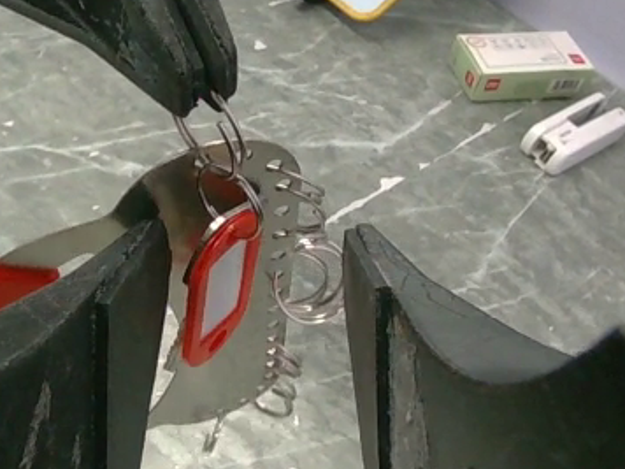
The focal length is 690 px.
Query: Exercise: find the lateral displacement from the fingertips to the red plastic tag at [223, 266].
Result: 0.009 m to the left
